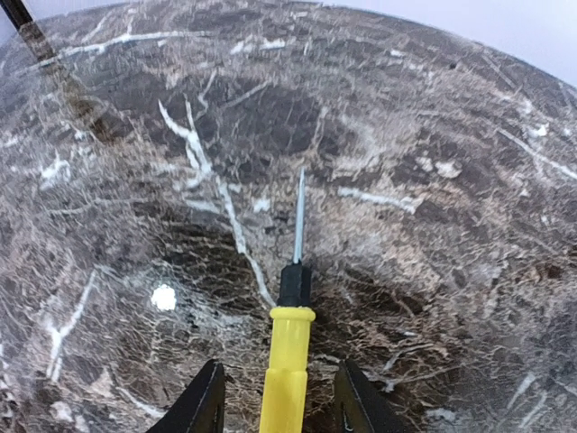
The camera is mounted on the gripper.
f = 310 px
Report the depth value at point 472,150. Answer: Roughly 16.6 centimetres
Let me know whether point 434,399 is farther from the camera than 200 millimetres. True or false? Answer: False
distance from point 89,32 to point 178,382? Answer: Roughly 36.9 centimetres
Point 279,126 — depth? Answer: Roughly 17.9 centimetres
